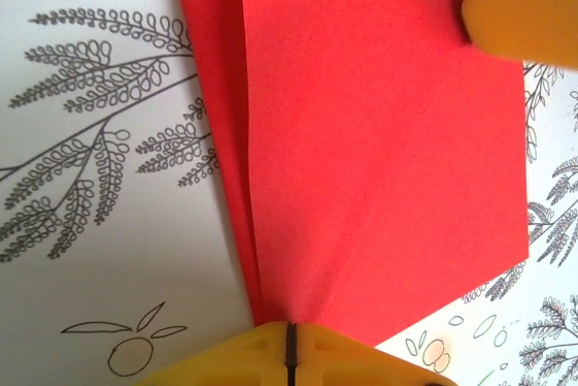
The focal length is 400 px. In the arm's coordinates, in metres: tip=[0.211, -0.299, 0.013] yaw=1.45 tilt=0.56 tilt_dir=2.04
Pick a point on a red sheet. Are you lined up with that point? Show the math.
Red sheet: at (385, 187)
Where the gripper would land: (286, 339)
Offset right in the picture: about 0.027 m
Offset up in the picture: about 0.035 m
Picture right, in the arm's axes = (cos(yaw), sin(yaw)) = (cos(1.45), sin(1.45)) = (0.121, 0.993)
Picture up, in the arm's axes = (-sin(yaw), cos(yaw)) = (-0.993, 0.121)
Move = offset right * picture right + offset up * picture up = 0.027 * (0.121, 0.993) + 0.035 * (-0.993, 0.121) = (-0.031, 0.031) m
Target = tip + move = (0.211, -0.299) + (-0.031, 0.031) = (0.180, -0.268) m
Distance to move = sqrt((-0.031)^2 + 0.031^2) = 0.044 m
Lined up (within 0.02 m)? 0.044 >= 0.02, so no
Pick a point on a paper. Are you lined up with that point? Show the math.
Paper: at (76, 102)
Where the gripper would land: (286, 339)
Offset right in the picture: about -0.040 m
Offset up in the picture: about 0.055 m
Picture right, in the arm's axes = (cos(yaw), sin(yaw)) = (cos(1.45), sin(1.45)) = (0.121, 0.993)
Picture up, in the arm's axes = (-sin(yaw), cos(yaw)) = (-0.993, 0.121)
Move = offset right * picture right + offset up * picture up = -0.040 * (0.121, 0.993) + 0.055 * (-0.993, 0.121) = (-0.059, -0.033) m
Target = tip + move = (0.211, -0.299) + (-0.059, -0.033) = (0.152, -0.332) m
Distance to move = sqrt((-0.059)^2 + (-0.033)^2) = 0.068 m
Lined up (within 0.02 m)? 0.068 >= 0.02, so no
